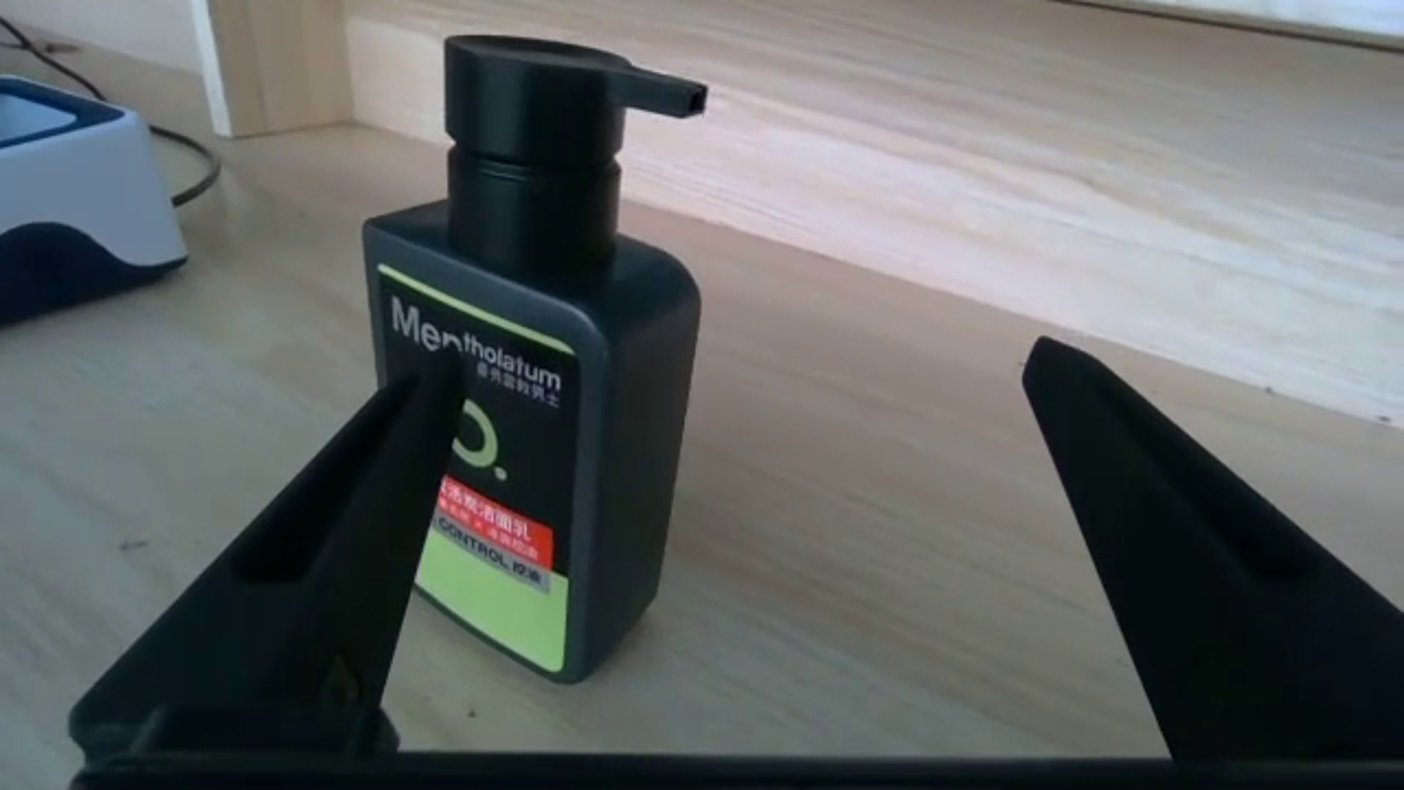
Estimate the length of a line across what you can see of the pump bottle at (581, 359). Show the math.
Real size ≈ 6.8 cm
Opposite edges: (377, 354), (692, 363)
Size in the image = sqrt((692 - 377)^2 + (363 - 354)^2) = 315 px
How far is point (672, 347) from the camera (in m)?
0.15
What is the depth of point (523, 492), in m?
0.15
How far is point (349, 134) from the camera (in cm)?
55.7
